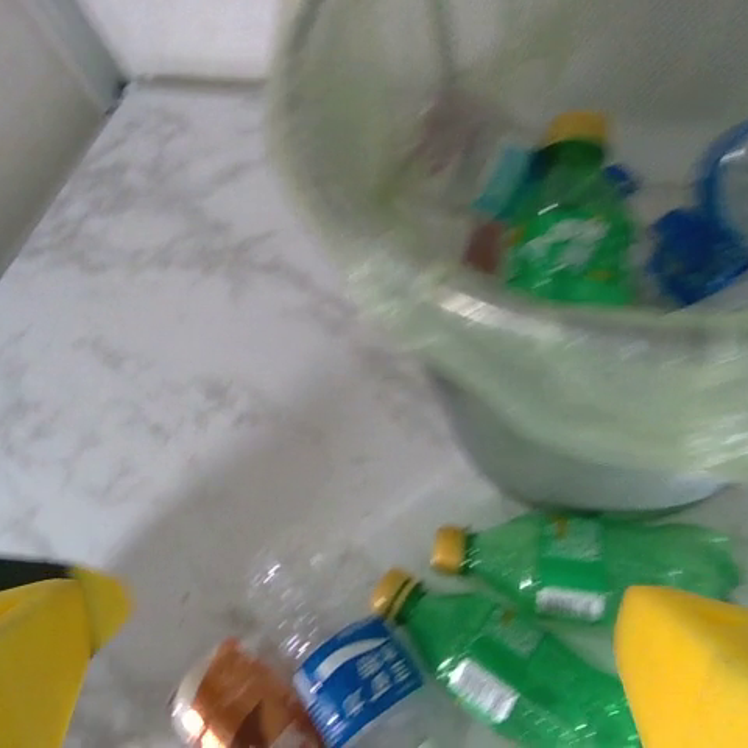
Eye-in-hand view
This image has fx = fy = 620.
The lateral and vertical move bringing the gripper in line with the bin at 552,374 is 5.2 centimeters right and 0.6 centimeters up.
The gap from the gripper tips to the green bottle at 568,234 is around 22.5 centimeters.
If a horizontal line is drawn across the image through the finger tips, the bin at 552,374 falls above it.
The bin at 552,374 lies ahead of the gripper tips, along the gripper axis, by 7.7 centimeters.
